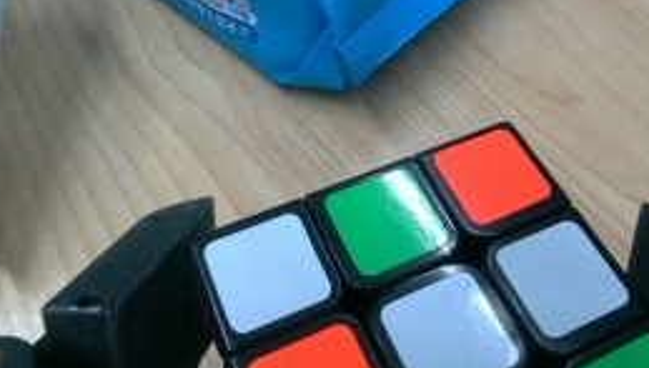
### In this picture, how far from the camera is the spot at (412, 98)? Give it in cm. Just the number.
16.6

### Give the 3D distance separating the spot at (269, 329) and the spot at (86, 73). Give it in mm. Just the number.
134

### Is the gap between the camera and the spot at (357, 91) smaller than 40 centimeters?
Yes

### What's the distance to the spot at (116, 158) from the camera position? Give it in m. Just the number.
0.156

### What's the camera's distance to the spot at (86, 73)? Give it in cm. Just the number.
17.3

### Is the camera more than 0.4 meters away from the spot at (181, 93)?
No

